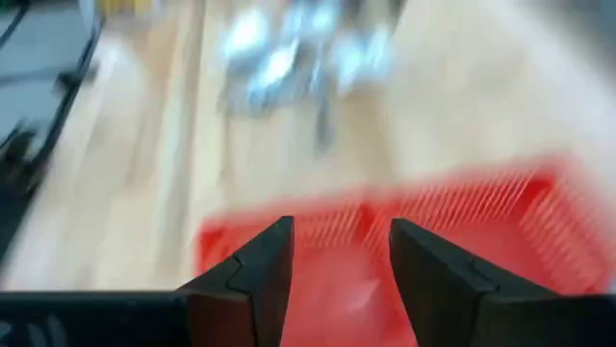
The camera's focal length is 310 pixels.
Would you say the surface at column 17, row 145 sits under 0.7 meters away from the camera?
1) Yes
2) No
1) Yes
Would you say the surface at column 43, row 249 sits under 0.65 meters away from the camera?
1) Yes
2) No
1) Yes
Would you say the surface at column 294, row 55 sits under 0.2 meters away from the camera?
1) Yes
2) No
2) No
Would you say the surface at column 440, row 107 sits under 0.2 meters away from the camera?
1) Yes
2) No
2) No
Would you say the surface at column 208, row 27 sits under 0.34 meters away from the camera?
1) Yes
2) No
2) No
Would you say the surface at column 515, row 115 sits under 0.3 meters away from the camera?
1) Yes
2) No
2) No
